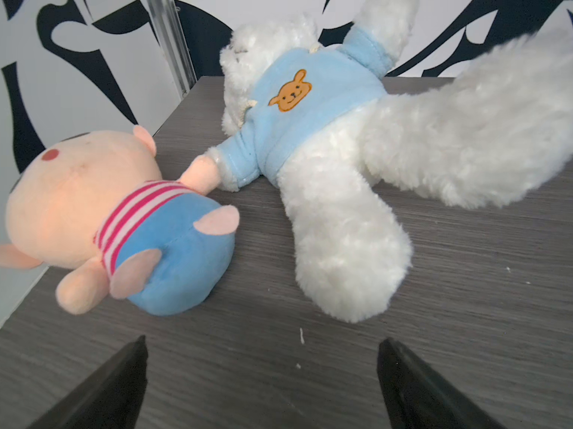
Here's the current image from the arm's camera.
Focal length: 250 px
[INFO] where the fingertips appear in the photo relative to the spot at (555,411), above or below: above
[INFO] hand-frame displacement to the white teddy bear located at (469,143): right 4.1 inches, up 2.5 inches, forward 2.4 inches
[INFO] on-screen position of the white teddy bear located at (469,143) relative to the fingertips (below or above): above
